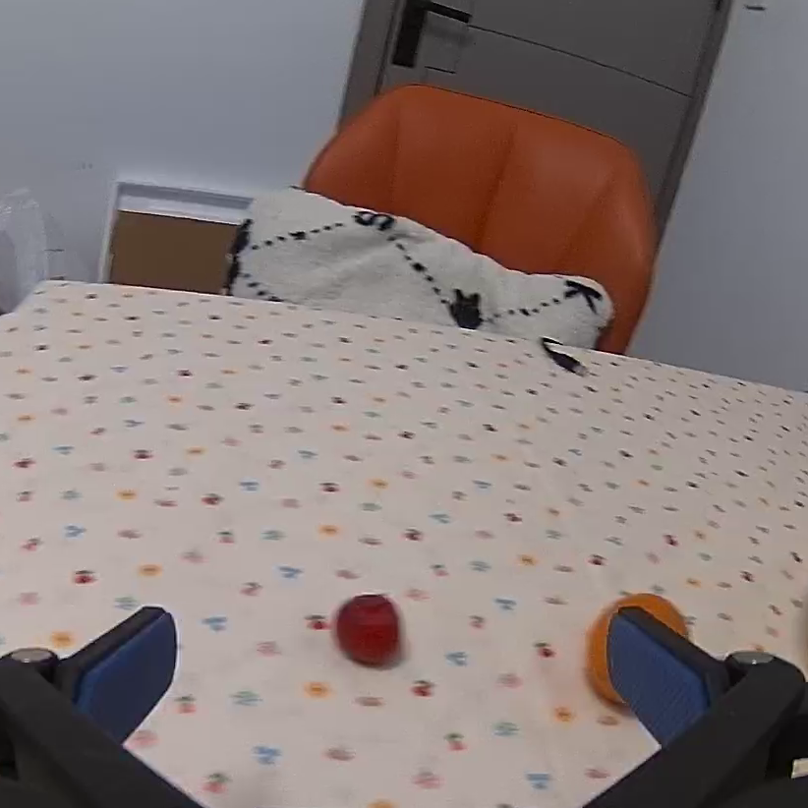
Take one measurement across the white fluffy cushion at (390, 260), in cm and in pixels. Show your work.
True size ≈ 46.8 cm
Endpoints: (238, 238), (606, 293)
Apparent size = √((606 − 238)² + (293 − 238)²) = 372 px
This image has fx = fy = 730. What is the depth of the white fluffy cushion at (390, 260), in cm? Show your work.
Distance from the camera = focal length × true size ÷ apparent size = 730 × 46.8 ÷ 372 = 91.8 cm
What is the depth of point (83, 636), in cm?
23.2
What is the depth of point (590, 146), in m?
0.941
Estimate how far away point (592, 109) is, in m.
1.634
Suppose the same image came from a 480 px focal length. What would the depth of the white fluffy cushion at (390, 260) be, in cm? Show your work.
Distance from the camera = focal length × true size ÷ apparent size = 480 × 46.8 ÷ 372 = 60.4 cm
